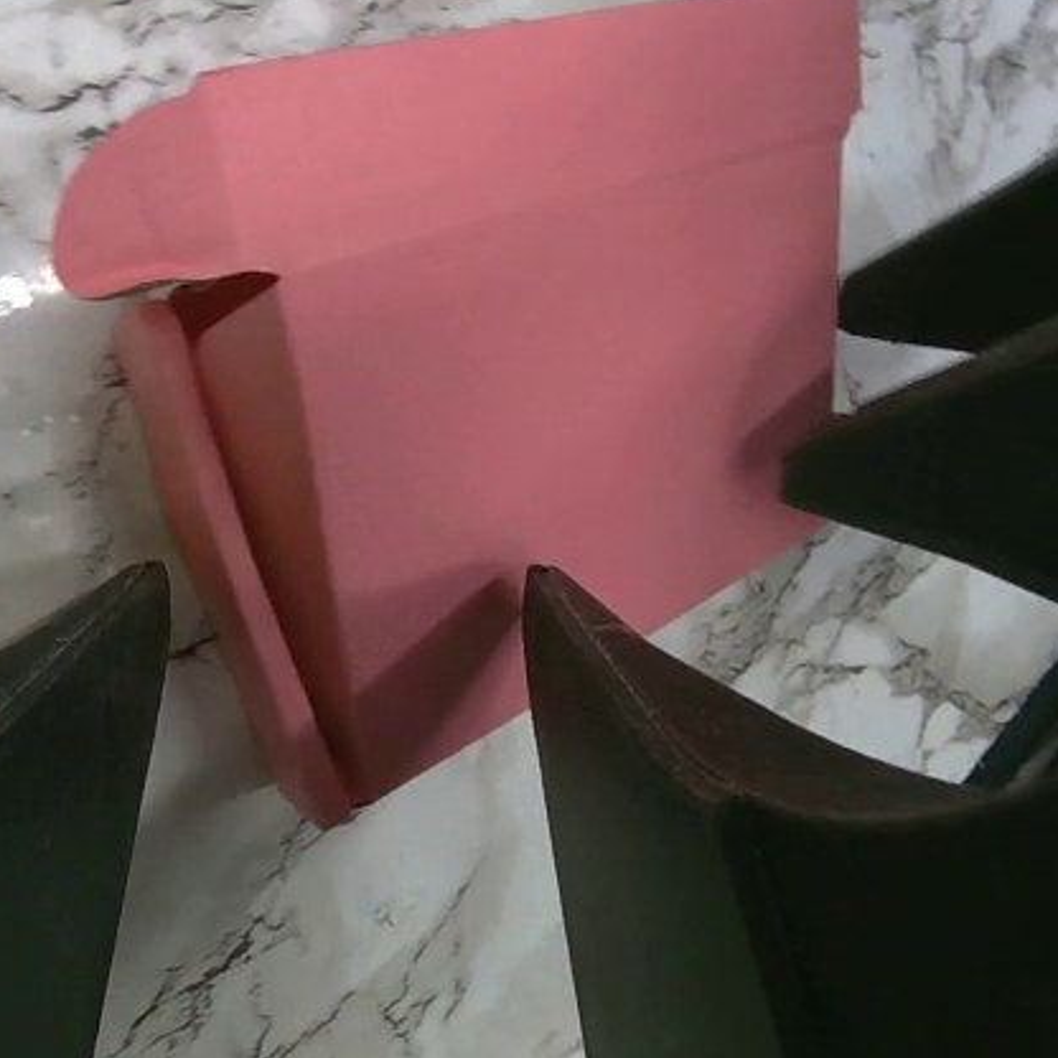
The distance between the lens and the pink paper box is 14.1 centimeters.
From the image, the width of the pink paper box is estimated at 12.8 centimeters.
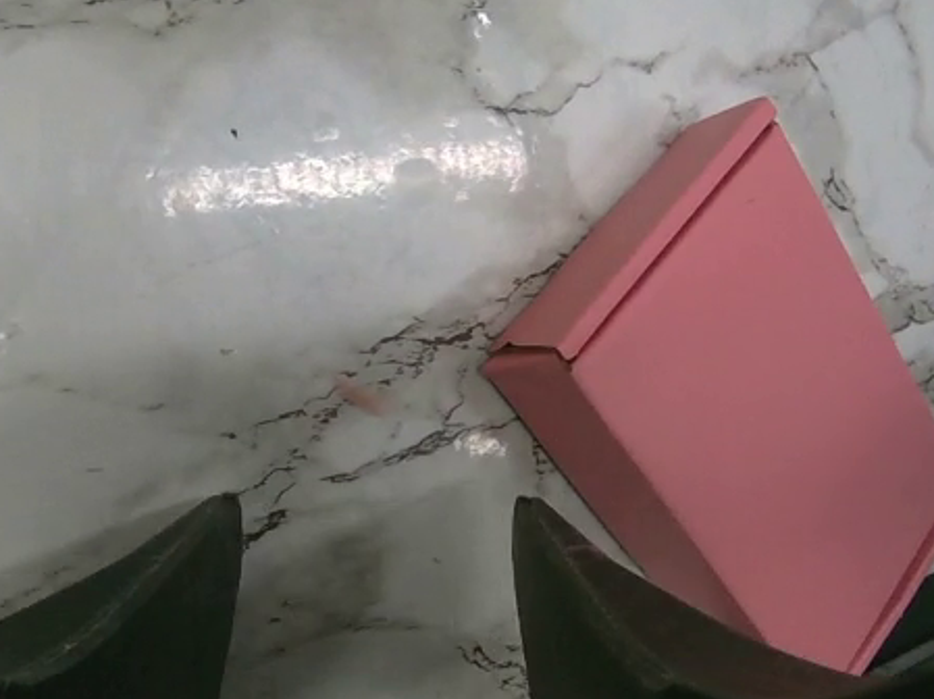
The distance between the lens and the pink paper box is 17.4 centimeters.
